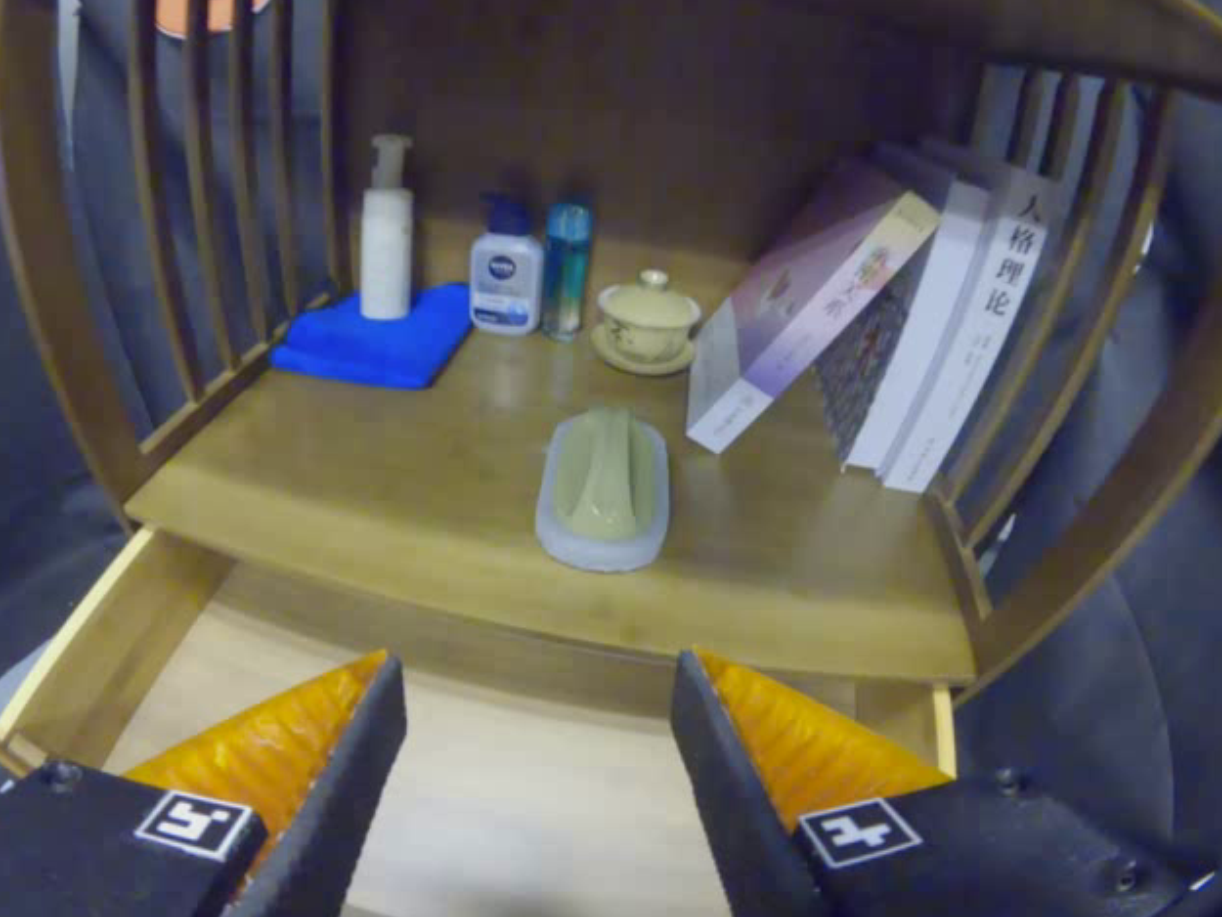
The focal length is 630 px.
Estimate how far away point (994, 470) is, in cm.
33.3
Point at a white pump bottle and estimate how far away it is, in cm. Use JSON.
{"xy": [388, 231], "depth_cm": 50.5}
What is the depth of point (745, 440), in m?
0.449
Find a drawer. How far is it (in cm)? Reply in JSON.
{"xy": [503, 798], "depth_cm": 31.0}
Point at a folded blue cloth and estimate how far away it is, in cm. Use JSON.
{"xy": [376, 339], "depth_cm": 49.0}
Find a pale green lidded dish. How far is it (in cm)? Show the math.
Pixel: (605, 485)
Opposite edges: (541, 479), (668, 500)
Size in the image = sqrt((668 - 541)^2 + (500 - 479)^2) = 129 px
Physical size: about 7.3 cm
Depth = focal length * physical size / size in the image = 630 * 7.3 / 129 = 35.7 cm
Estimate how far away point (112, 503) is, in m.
0.324
